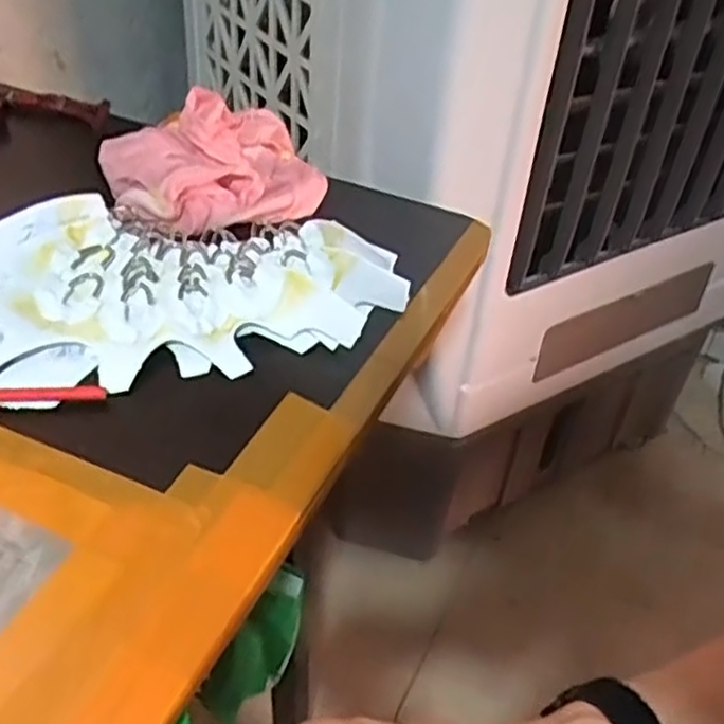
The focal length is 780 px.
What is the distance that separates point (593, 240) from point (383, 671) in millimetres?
608

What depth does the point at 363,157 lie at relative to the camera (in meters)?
0.706

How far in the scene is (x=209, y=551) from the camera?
334 millimetres

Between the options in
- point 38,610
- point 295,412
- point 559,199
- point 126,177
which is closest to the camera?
point 38,610

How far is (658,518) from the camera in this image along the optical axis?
1164 millimetres

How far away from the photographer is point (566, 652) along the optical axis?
1100 millimetres

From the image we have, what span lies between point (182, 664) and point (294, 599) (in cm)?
32.2

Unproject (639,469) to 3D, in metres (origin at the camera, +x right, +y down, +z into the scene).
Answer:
(0.422, 0.163, 1.184)

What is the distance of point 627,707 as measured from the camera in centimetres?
29.8

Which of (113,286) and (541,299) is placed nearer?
(113,286)

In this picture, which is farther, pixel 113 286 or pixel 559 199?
pixel 559 199

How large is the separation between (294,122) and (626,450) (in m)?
0.749

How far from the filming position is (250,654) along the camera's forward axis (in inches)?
26.27

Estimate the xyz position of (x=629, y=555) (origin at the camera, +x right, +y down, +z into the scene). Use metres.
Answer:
(0.394, 0.284, 1.149)

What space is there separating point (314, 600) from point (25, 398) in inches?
28.13

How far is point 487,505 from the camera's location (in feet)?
3.603

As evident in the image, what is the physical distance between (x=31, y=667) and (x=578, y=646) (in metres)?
0.969

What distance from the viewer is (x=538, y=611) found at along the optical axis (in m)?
1.111

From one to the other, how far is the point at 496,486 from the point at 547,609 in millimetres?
202

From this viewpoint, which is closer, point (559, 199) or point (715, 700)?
point (715, 700)

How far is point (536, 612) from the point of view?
111.0 cm

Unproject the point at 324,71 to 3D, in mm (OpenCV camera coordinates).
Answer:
(-33, -251, 669)

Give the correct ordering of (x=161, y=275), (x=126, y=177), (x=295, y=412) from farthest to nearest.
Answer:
(x=126, y=177), (x=161, y=275), (x=295, y=412)
